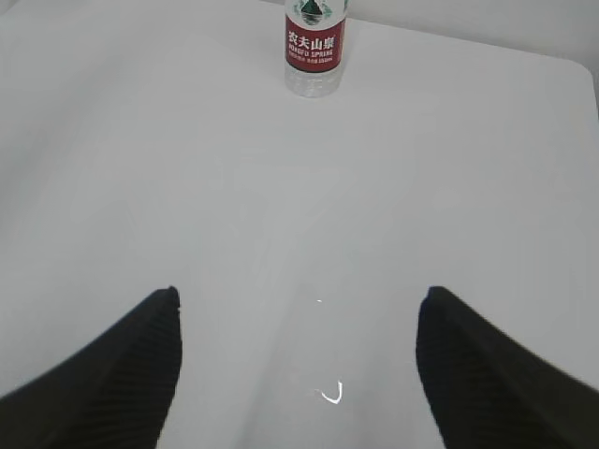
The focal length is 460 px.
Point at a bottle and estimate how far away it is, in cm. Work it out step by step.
Position in the image: (314, 30)
Edges: (285, 48), (342, 48)
Size in pixels = 342 − 285 = 57 px
Real size ≈ 5.9 cm
Depth = focal length × real size ÷ size in pixels = 460 × 5.9 ÷ 57 = 47.6 cm
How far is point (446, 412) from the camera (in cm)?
10.0
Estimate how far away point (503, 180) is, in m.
0.453
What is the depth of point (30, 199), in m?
0.416
